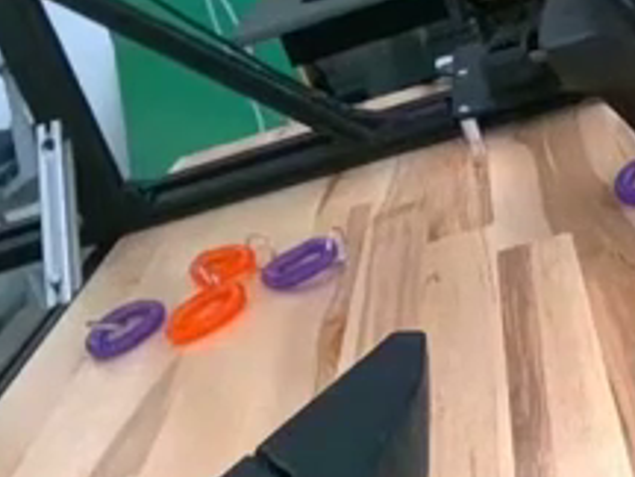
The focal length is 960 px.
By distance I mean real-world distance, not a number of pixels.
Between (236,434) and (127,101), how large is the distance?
7.273 ft

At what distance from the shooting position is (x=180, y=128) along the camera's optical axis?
8.423 feet

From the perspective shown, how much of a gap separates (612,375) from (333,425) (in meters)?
0.338

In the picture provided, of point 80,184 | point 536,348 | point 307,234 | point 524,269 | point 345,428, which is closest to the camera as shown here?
point 345,428

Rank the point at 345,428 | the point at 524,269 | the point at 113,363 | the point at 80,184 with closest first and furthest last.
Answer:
the point at 345,428 → the point at 524,269 → the point at 113,363 → the point at 80,184

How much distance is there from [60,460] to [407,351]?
445 millimetres

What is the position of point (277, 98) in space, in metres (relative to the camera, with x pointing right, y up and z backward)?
(-0.030, 0.114, -0.791)

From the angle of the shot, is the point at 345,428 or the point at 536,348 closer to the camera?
the point at 345,428

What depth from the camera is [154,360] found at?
1.900 feet

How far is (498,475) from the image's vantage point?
368 mm

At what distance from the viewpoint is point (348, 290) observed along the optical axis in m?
0.566

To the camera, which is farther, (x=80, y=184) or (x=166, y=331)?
(x=80, y=184)

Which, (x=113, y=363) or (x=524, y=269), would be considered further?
(x=113, y=363)

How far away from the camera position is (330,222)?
0.673m

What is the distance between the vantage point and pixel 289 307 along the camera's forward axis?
575 mm

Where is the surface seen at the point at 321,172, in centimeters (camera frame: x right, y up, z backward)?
(0.6, 5.3, -76.9)

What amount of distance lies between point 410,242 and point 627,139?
0.529 ft

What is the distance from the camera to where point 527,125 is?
0.702m

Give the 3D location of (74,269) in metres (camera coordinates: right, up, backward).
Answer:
(-0.175, -0.022, -0.739)

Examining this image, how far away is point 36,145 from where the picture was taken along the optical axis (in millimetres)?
772

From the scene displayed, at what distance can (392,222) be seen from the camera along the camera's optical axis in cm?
63.3

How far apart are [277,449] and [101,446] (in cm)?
45.4

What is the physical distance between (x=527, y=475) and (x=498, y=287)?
0.508 feet
